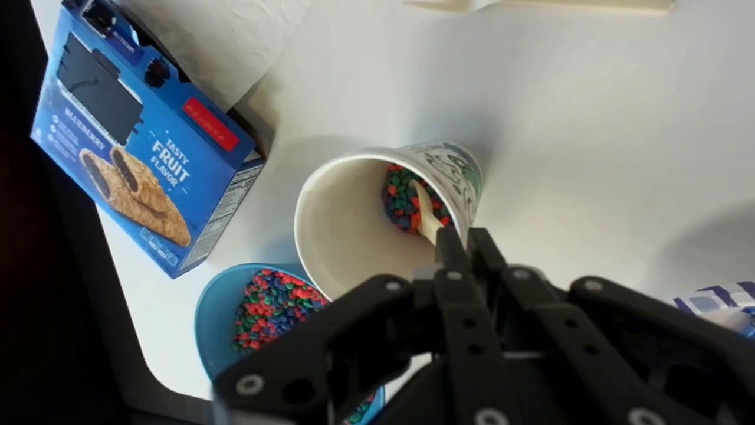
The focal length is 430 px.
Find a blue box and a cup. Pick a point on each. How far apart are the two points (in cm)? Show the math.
Blue box: at (143, 140), depth ≈ 35.7 cm
Cup: at (352, 245), depth ≈ 25.2 cm
Offset across the image ≈ 19.6 cm
Depth offset = 35.7 − 25.2 = 10.5 cm
Straight-line distance = √(offset across the image² + depth offset²) = √(19.6² + 10.5²) = 22.2 cm
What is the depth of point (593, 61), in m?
0.26
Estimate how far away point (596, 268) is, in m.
0.29
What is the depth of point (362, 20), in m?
0.30
